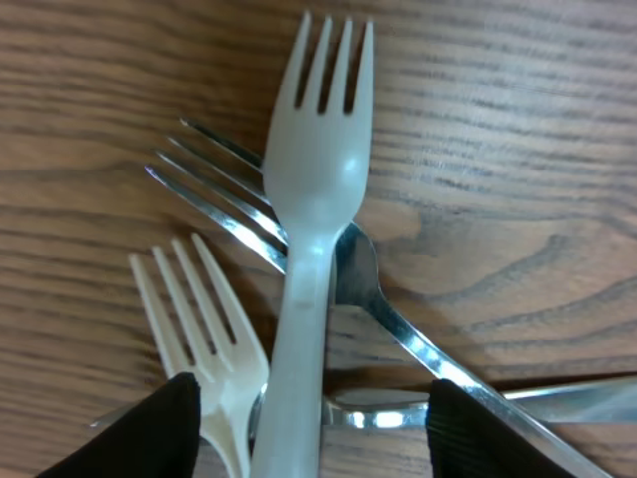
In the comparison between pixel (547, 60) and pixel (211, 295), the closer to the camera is pixel (547, 60).
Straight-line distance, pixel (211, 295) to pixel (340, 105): 0.066m.
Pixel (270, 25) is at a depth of 0.111m.
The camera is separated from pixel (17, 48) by 0.118m.
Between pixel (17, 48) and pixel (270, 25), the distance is 0.071m.
